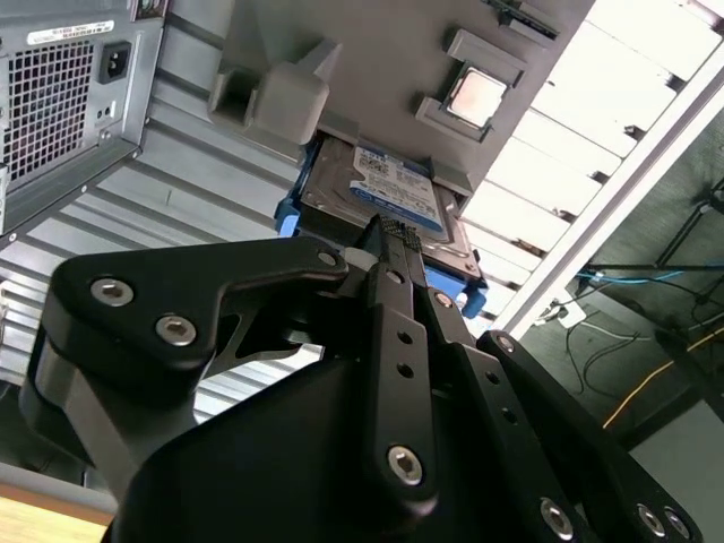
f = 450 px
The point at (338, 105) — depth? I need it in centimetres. Around 33.4 cm.
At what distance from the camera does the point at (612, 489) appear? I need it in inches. Around 3.2 in.
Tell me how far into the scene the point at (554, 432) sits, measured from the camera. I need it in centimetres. Around 9.7 cm.
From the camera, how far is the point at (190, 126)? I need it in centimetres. Around 35.5 cm.
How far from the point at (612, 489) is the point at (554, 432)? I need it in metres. Around 0.017 m.
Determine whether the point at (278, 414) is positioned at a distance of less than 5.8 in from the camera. Yes.
